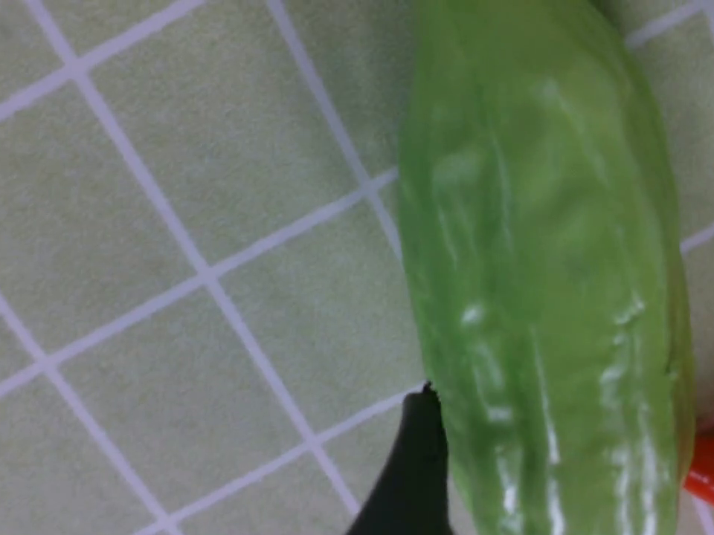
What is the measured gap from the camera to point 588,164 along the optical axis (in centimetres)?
10.8

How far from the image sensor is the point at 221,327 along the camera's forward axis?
15.4 centimetres

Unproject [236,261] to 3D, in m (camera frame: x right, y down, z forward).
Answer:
(-0.027, -0.001, 0.150)

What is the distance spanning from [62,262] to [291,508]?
0.08m

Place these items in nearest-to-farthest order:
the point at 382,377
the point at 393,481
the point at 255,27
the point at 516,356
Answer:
the point at 393,481 → the point at 516,356 → the point at 255,27 → the point at 382,377

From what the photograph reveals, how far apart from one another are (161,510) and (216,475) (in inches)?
0.62

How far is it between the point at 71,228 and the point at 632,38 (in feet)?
0.42

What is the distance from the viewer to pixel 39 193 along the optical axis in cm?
14.1

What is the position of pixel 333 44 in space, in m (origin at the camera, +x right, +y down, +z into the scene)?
(-0.005, -0.046, 0.141)

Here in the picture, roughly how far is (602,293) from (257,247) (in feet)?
0.24

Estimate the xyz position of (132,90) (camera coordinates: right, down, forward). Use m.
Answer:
(-0.046, -0.036, 0.139)

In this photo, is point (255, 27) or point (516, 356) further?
point (255, 27)

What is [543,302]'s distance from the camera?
4.32 inches

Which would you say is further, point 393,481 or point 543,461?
point 543,461

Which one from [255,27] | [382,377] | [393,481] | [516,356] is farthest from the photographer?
[382,377]

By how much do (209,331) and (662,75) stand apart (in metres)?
0.12

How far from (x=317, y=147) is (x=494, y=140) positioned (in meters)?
0.05

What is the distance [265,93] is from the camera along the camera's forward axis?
0.467 feet

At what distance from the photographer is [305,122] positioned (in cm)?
14.5

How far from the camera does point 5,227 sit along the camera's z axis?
14.2 cm

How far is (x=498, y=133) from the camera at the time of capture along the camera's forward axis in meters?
0.11

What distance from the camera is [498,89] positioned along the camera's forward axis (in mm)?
108

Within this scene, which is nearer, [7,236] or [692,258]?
[7,236]
